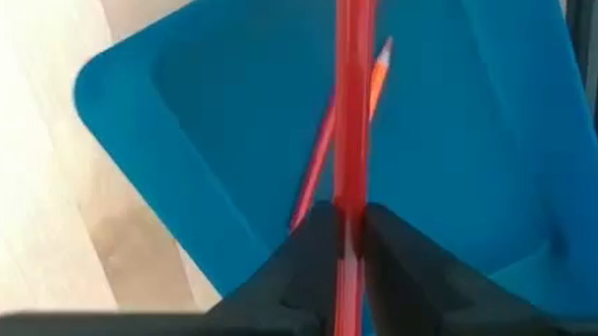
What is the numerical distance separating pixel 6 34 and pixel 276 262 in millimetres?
221

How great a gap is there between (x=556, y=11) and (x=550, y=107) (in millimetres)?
59

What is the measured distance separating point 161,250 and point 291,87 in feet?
0.421

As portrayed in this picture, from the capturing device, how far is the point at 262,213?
268 mm

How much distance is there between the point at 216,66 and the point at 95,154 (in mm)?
84

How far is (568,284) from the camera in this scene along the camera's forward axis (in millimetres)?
272

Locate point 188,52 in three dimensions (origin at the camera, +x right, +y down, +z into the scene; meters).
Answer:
(-0.057, -0.060, 0.229)

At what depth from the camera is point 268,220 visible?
27.1 centimetres

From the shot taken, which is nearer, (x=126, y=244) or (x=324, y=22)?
(x=324, y=22)

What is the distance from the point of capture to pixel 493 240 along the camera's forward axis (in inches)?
11.42

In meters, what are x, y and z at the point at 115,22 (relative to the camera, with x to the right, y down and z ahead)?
(-0.092, -0.073, 0.222)

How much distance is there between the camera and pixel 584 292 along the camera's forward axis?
0.261m

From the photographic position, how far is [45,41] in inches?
8.76

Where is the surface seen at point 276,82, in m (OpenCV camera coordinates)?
(-0.012, -0.046, 0.238)

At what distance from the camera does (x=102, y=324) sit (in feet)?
0.115

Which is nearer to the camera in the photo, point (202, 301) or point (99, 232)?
point (99, 232)

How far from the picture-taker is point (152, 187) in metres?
0.191

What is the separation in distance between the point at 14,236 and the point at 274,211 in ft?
0.501

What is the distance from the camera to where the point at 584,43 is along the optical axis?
0.239 m

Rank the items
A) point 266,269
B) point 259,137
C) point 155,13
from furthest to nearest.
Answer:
point 259,137 > point 155,13 > point 266,269

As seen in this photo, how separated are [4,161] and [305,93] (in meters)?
0.168

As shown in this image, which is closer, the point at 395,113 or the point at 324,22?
the point at 324,22

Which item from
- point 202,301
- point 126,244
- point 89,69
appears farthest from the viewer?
point 202,301
